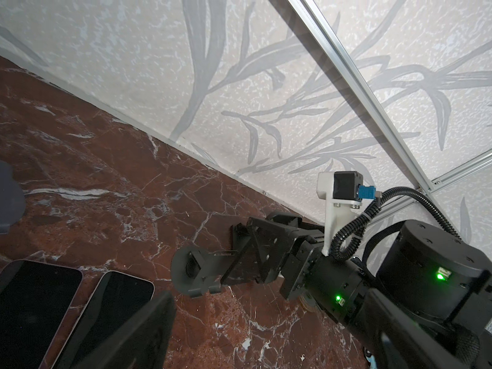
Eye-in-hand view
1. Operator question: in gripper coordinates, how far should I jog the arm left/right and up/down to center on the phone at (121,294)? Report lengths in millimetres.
202 millimeters left / 168 millimeters down
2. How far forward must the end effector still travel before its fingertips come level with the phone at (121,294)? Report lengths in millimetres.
133 millimeters
